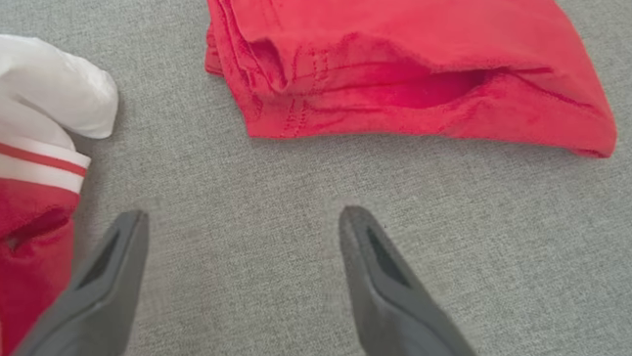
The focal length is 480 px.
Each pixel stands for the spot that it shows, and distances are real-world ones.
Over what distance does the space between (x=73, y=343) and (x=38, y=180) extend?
10.6 centimetres

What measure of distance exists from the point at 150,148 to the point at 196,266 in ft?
0.201

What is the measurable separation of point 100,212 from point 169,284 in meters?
0.045

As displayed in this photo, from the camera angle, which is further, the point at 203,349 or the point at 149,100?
the point at 149,100

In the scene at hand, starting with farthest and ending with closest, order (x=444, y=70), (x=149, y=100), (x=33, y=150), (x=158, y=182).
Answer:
(x=149, y=100) → (x=158, y=182) → (x=444, y=70) → (x=33, y=150)

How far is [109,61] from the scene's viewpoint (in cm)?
23.6

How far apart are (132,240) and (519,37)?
16.7 cm

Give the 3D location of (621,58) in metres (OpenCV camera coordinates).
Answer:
(0.152, -0.060, 0.258)

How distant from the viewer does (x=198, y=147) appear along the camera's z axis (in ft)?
0.697

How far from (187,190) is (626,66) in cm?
22.3

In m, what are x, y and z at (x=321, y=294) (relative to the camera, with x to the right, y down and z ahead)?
(0.002, 0.045, 0.185)

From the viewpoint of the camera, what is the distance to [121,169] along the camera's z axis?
20.5 cm

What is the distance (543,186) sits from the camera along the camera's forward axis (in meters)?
0.213

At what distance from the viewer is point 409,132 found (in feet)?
0.633

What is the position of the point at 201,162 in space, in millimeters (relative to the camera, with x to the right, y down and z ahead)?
(-51, -7, 209)

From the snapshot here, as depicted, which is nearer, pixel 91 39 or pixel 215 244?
pixel 215 244

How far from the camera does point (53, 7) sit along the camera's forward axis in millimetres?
257

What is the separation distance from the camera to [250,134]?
0.663 feet

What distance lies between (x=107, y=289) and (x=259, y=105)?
0.424 feet

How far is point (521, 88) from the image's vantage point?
7.56 inches

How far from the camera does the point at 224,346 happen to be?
0.570 feet

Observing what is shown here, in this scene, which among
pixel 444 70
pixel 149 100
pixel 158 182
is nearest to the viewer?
pixel 444 70
